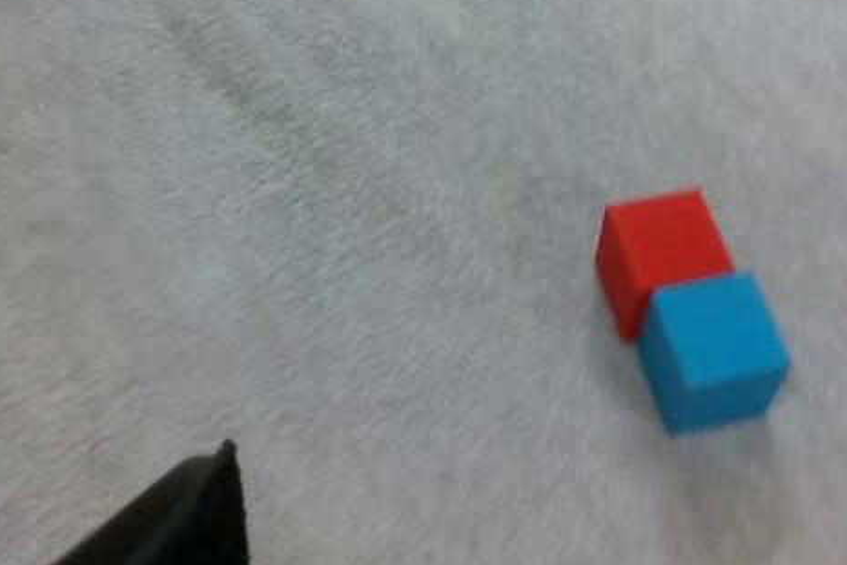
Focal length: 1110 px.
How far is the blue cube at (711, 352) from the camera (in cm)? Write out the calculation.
Actual size ~ 5.3 cm
Edges: (694, 282), (729, 421)
Apparent size = sqrt((729 - 694)**2 + (421 - 282)**2) = 143 px
Depth = focal length * actual size / apparent size = 1110 * 5.3 / 143 = 41.1 cm
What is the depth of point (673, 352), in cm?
38.5
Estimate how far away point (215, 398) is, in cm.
41.0
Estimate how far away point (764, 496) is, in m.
0.398
